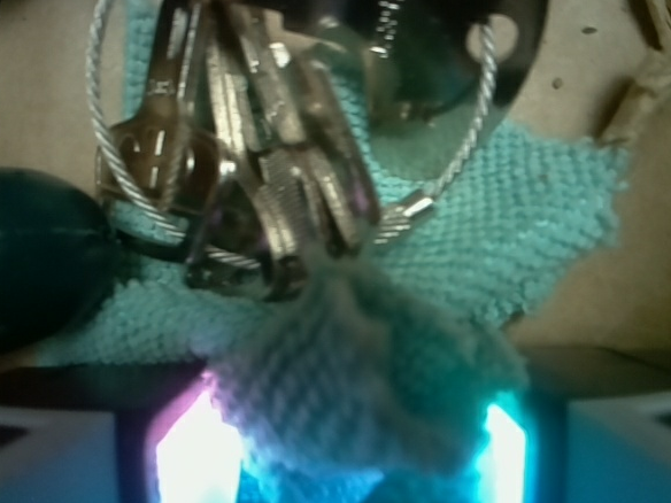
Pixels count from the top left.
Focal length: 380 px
From this vantage point, how far off is the point at (22, 22)? Answer in a sentence.
The point at (22, 22) is at a depth of 5.3cm.

How far away does the point at (200, 59) sit from the point where this was shot? Answer in a sentence.
The point at (200, 59) is at a depth of 4.8cm.

Estimate the true distance between the point at (427, 139) and the point at (253, 43). Answer in a sentence.
In the real scene, the point at (427, 139) and the point at (253, 43) are separated by 2.6cm, point to point.

Distance of the point at (200, 59) relative to the point at (22, 22)? Tell me briefly.
Straight-line distance, the point at (22, 22) to the point at (200, 59): 3.5cm.

Find out if the point at (151, 272) is farther than 3cm from the camera
Yes

From the camera, how far is the point at (31, 98)? Answer in a sentence.
The point at (31, 98) is at a depth of 5.5cm.

Find the depth of the point at (253, 43). Answer in a sentence.
The z-distance from the camera to the point at (253, 43) is 4.8cm.

The point at (427, 139) — depth? Answer in a sentence.
The camera depth at the point at (427, 139) is 5.2cm.

